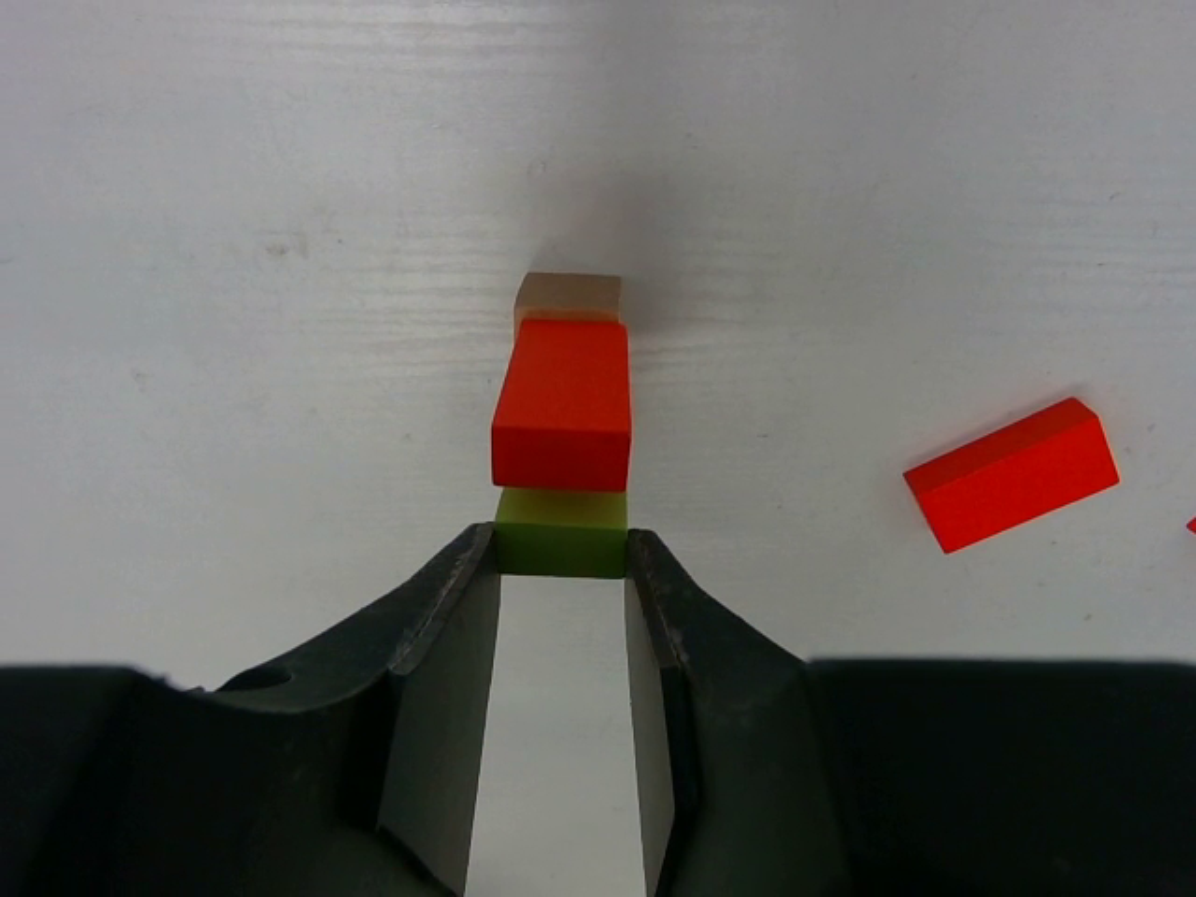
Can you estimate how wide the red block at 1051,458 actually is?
About 27mm, judging by the image.

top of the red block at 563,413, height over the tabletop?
It reaches 74mm.

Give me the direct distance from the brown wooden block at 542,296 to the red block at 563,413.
The distance is about 54mm.

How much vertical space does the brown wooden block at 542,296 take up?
It's 25mm tall.

